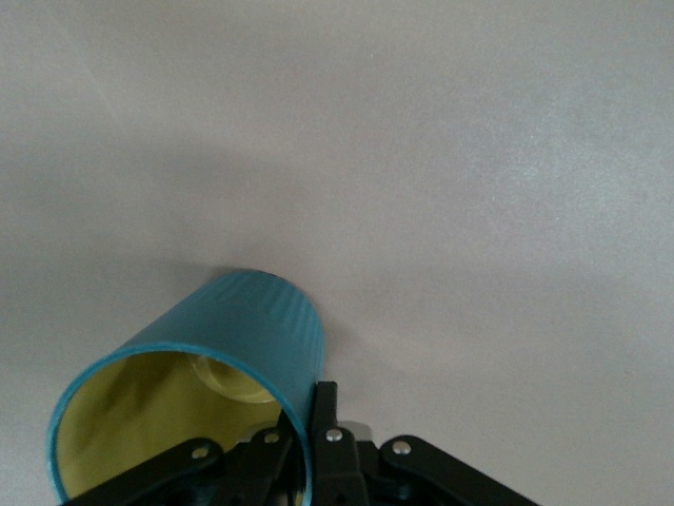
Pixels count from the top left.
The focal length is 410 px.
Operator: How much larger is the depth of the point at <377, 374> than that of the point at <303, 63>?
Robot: 31 mm
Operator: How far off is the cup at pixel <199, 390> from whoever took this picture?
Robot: 203 mm
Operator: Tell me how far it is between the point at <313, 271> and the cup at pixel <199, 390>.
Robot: 82 mm
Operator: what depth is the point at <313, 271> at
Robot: 206 mm
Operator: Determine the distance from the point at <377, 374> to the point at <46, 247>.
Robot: 184 mm
